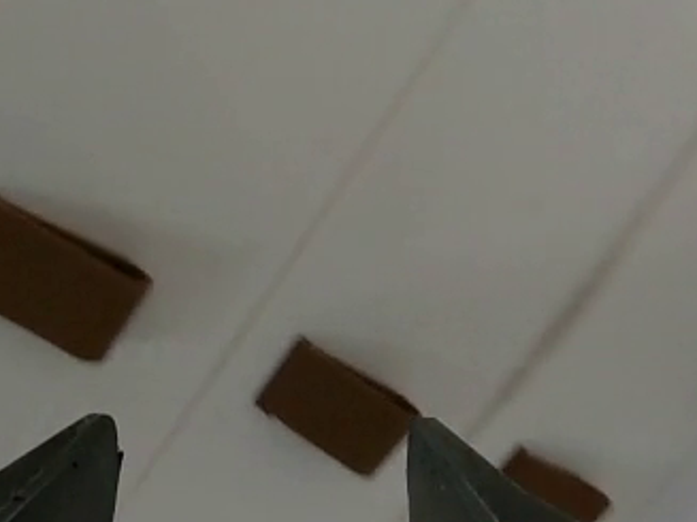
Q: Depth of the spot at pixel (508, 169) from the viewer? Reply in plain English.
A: Roughly 194 millimetres.
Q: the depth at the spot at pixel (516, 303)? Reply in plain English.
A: It's 211 millimetres away.
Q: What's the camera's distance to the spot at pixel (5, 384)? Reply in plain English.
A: Maybe 168 millimetres.
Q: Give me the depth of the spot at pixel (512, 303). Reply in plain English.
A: Its depth is about 211 millimetres.
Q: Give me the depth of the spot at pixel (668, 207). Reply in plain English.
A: Looks like 217 millimetres.
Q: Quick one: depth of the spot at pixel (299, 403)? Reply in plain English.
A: Maybe 194 millimetres.
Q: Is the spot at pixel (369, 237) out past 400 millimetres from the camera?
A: no
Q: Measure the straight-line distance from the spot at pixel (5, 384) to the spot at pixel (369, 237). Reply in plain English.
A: 84 millimetres
